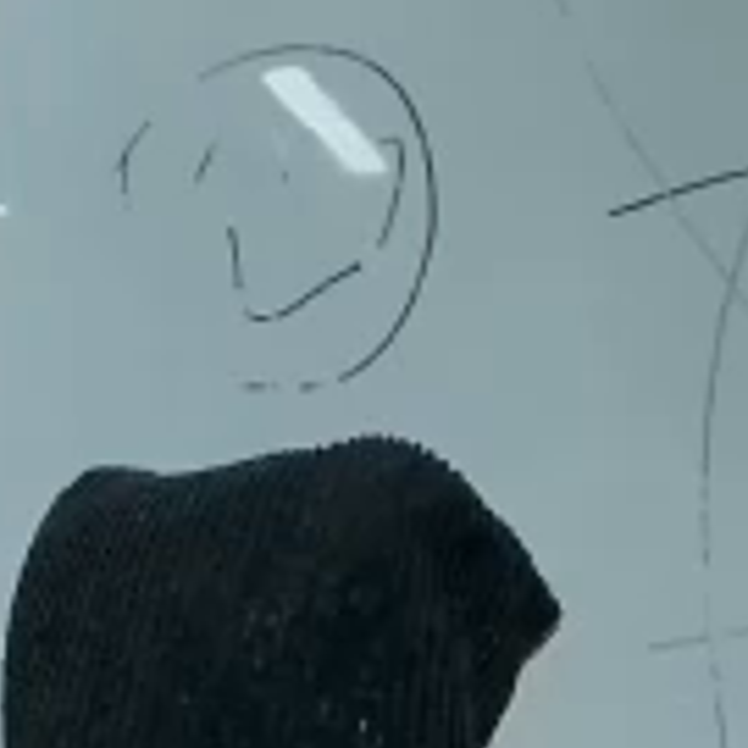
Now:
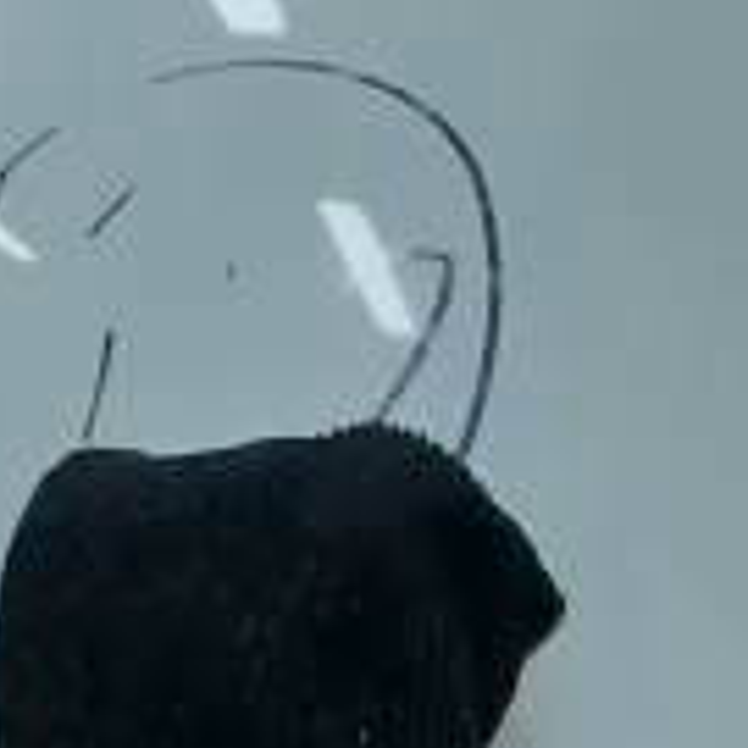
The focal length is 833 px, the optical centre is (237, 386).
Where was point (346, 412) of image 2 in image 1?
[370, 232]
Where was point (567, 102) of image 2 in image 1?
[438, 38]
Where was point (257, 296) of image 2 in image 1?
[305, 186]
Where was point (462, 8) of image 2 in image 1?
out of view
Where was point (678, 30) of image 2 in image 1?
out of view
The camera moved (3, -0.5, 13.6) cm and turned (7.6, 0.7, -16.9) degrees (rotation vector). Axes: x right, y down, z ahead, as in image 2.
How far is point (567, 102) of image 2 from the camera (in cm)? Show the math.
In image 1: (438, 38)
Lens distortion: too large to triangulate
Estimated depth ≈ 14.7 cm
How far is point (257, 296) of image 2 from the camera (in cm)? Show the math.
In image 1: (305, 186)
Lens distortion: small
With the camera's turn undone = (305, 186) rotated by (-7.6, -0.7, 16.9) degrees = (332, 325)
Shift in x = 332 − 257 = 75 px
Pixels from centre = 332 − 237 = 95 px
Depth = (focal length × move right − pixels from centre × move ahead) ÷ shift = (833 × 3 − 95 × 13.6) ÷ 75 = (2499 − 1292) ÷ 75 = 1207 ÷ 75 = 16.1 cm
